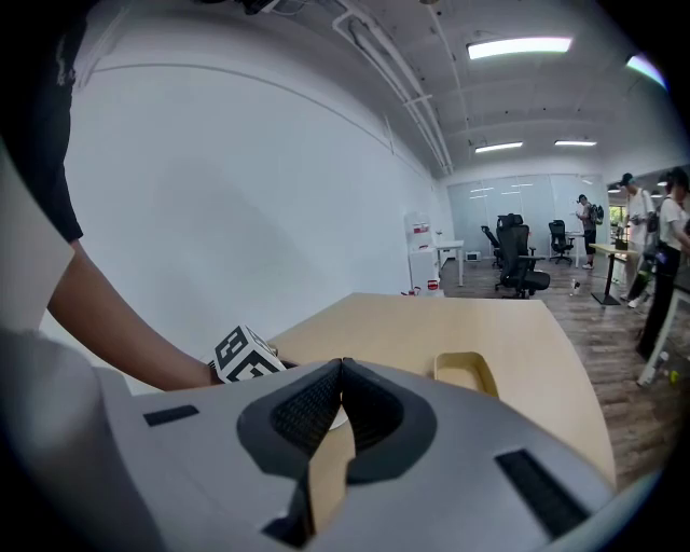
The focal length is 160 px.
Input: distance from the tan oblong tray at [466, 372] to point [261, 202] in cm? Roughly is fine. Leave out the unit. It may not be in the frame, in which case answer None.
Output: 87
